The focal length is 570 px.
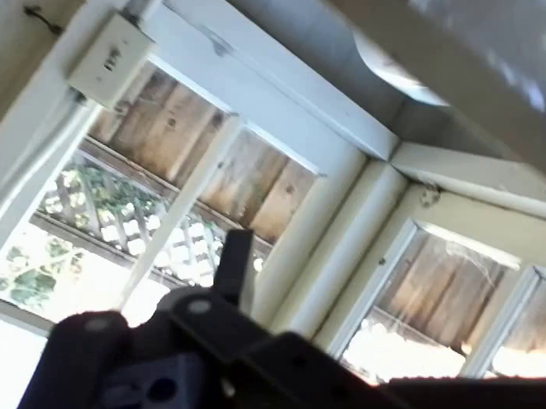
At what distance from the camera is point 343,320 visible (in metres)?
0.924

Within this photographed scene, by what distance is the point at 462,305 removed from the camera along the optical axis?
0.773 metres

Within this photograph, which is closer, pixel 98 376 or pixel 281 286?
pixel 98 376

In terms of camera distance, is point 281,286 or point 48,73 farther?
point 281,286

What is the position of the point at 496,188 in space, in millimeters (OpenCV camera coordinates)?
(293, -21, 731)

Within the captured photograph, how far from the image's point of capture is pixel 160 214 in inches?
97.12

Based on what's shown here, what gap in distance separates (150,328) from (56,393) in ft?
0.091

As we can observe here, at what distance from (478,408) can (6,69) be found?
0.798 m

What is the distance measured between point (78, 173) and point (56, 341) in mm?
2380

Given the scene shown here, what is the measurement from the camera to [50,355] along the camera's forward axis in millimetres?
101

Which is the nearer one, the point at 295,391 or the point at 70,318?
the point at 295,391

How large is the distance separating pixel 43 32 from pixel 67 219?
1.735 m

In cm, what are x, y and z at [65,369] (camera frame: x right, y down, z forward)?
(-3.4, 2.7, 9.7)

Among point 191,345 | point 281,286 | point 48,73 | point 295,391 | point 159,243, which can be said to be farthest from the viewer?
point 281,286

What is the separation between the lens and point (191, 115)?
7.976 feet

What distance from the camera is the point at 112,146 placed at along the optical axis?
7.810 ft

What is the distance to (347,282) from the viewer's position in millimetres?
961

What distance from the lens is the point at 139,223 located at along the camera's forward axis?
2.451 m

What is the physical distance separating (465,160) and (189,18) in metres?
0.441

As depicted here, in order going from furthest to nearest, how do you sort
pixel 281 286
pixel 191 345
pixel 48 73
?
pixel 281 286
pixel 48 73
pixel 191 345

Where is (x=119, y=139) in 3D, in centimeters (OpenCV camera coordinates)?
(-63.6, -27.0, 238.0)

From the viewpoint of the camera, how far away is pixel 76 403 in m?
0.088

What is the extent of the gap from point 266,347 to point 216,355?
1.0cm
